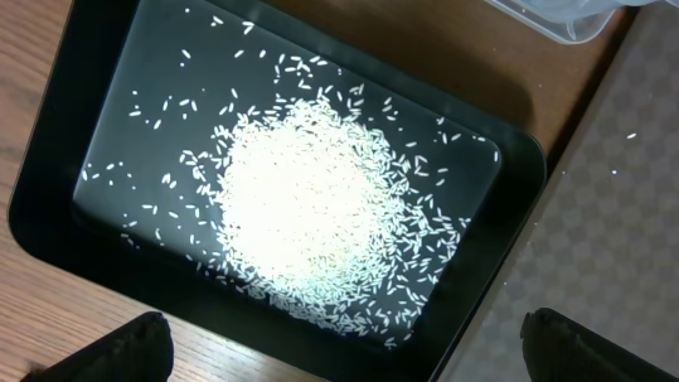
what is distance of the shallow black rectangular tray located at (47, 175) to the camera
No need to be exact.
Maybe 25 cm.
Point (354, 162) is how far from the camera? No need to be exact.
Close to 26 cm.
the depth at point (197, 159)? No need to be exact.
Depth: 26 cm.
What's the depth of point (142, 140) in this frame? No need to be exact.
Maybe 26 cm.
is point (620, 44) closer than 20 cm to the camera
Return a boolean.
False
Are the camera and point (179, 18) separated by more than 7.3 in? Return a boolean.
True
